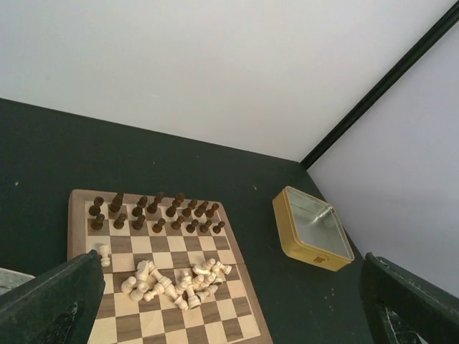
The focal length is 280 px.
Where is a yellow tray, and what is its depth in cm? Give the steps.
Location: (313, 236)
Edge pixels: (293, 188), (324, 268)
Apparent span = √((324 − 293)² + (268 − 188)²) = 86 px
True span ≈ 21.3 cm
Depth = focal length × true span ÷ apparent span = 280 × 21.3 ÷ 86 = 69.3 cm
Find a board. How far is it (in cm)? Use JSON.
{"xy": [228, 317], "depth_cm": 43.3}
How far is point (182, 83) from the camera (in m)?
0.65
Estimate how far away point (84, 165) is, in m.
0.51
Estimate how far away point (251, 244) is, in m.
0.60
